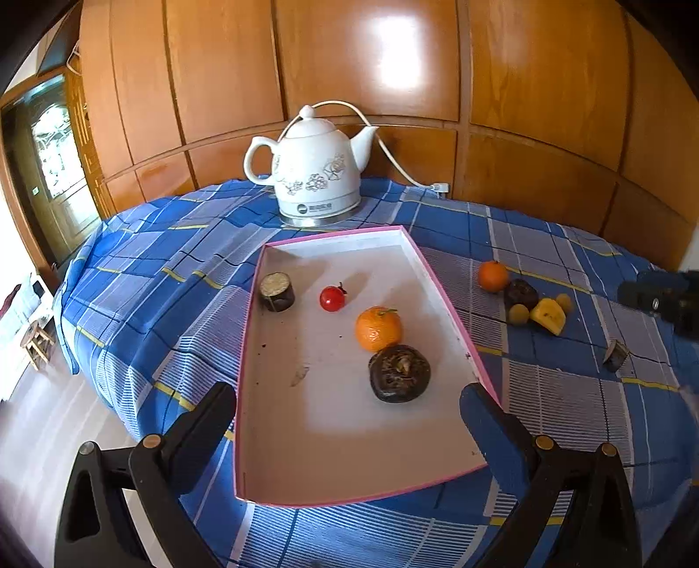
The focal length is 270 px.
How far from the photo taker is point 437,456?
0.168 metres

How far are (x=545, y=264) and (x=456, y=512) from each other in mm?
371

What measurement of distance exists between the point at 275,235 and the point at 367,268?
0.180 metres

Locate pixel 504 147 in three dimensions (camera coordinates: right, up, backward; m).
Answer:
(0.314, 0.314, -0.400)

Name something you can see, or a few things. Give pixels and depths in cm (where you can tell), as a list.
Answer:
- dark eggplant stub (278, 291): 27.3 cm
- dark round fruit (400, 372): 19.5 cm
- pink-rimmed white tray (332, 437): 18.6 cm
- white floral kettle (314, 174): 37.3 cm
- small dark scrap (615, 355)
- cherry tomato (332, 298): 26.9 cm

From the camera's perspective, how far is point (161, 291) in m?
0.328

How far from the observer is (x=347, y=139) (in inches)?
15.09

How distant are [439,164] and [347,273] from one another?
353mm

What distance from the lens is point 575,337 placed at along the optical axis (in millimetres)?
234

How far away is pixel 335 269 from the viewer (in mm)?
333

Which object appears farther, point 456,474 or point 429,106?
point 429,106

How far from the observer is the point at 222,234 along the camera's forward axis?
1.401 feet

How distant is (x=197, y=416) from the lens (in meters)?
0.077

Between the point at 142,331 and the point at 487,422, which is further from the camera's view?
the point at 142,331

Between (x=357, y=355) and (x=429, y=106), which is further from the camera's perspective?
(x=429, y=106)

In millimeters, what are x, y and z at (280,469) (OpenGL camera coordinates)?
(-50, -123, -168)

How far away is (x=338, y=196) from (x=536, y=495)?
17.05 inches

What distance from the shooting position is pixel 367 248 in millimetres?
360
